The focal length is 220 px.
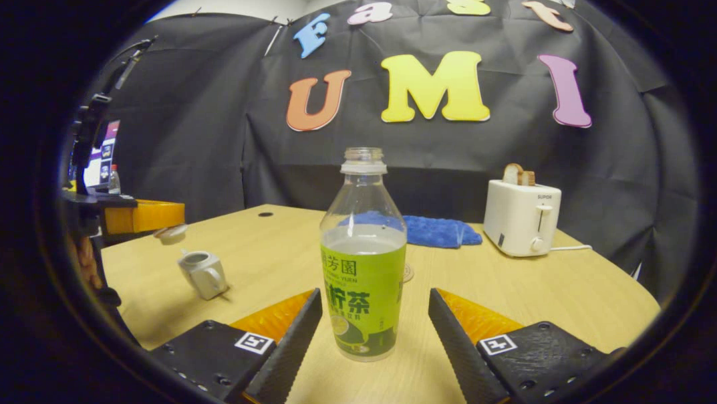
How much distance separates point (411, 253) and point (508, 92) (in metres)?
0.611

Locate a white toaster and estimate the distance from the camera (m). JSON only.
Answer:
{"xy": [521, 217], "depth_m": 0.322}

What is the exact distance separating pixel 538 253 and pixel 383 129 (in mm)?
623

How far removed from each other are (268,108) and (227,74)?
45.6 centimetres

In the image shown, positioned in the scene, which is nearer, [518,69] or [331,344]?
[331,344]

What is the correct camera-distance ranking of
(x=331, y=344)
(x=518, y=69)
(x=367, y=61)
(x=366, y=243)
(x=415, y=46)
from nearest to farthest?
(x=366, y=243)
(x=331, y=344)
(x=518, y=69)
(x=415, y=46)
(x=367, y=61)

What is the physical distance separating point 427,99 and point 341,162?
39.4 cm

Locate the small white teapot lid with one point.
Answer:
[170, 234]

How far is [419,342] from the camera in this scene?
0.563ft

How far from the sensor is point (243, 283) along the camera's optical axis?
28.9 cm

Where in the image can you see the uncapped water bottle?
(362, 267)

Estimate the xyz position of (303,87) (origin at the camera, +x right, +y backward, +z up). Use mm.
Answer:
(-278, -869, 613)

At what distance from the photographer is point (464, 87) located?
531 millimetres

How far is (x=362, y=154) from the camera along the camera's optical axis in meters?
0.142

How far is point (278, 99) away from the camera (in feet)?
3.089

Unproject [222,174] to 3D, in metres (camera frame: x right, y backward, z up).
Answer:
(-0.747, -0.986, 0.160)

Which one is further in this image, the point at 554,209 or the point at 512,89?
the point at 512,89

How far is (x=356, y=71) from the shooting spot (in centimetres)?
73.9

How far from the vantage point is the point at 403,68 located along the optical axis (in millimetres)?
631

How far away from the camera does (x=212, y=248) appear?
430mm
